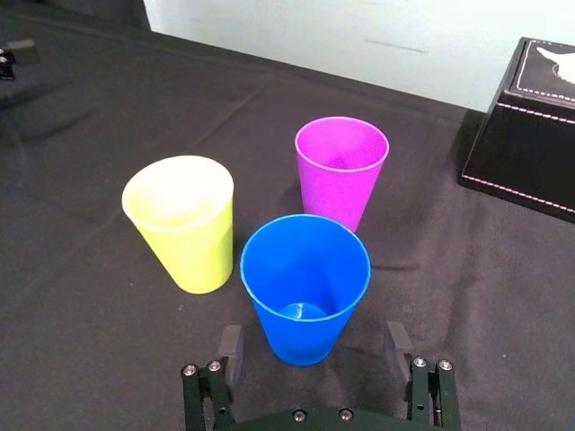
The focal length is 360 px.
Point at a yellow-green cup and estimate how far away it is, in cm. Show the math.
Location: (178, 199)
Edges: (176, 283), (178, 156)
Apparent span = √((178 − 176)² + (283 − 156)²) = 127 px
Actual span ≈ 8.5 cm
Distance from the camera = focal length × actual span / apparent span = 360 × 8.5 / 127 = 24.1 cm
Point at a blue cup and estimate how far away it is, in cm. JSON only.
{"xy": [304, 265], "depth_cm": 22.1}
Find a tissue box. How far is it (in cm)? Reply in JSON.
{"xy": [519, 162], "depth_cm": 29.2}
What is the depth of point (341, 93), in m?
0.449
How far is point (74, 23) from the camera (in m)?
0.610
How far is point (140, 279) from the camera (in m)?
0.262
